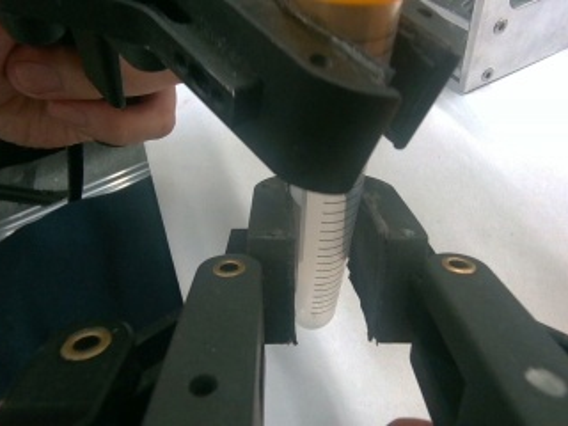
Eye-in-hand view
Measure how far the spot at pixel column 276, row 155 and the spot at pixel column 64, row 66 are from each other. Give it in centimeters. Taking depth into account, the spot at pixel column 276, row 155 and the spot at pixel column 64, row 66 are 9.6 centimetres apart.
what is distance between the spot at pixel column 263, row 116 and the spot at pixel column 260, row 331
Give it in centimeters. The straight-line distance between the spot at pixel column 263, row 116 and the spot at pixel column 260, row 331 is 3.6 centimetres.
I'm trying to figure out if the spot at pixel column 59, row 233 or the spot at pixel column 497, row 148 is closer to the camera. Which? Out of the spot at pixel column 59, row 233 and the spot at pixel column 497, row 148, closest to the camera is the spot at pixel column 497, row 148.
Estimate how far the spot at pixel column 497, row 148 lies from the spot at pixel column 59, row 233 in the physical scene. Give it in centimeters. The estimated distance from the spot at pixel column 497, row 148 to the spot at pixel column 59, row 233 is 29.5 centimetres.
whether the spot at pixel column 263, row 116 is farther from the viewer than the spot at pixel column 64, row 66 No
